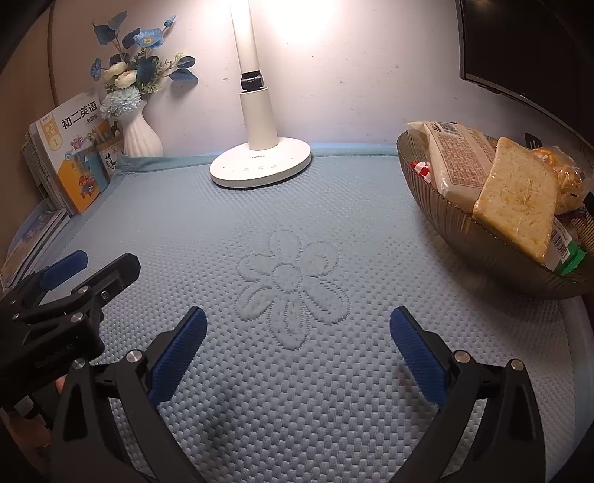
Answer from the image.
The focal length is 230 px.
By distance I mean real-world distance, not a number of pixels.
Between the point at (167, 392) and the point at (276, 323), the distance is 9.4 cm.
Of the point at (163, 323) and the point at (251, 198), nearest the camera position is the point at (163, 323).
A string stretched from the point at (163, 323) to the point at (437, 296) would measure 21.4 cm.
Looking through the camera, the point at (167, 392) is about 6.2 cm away.
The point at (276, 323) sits 15.0 cm from the camera.
